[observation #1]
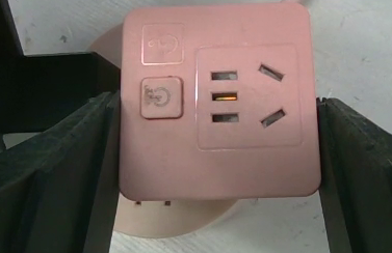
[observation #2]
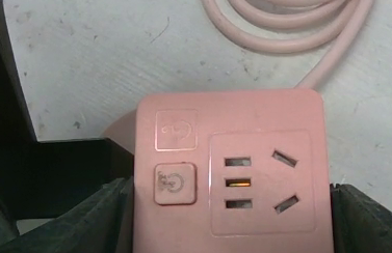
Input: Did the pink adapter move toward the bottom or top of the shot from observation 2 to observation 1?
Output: Top
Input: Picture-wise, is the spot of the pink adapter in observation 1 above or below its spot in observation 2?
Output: Above
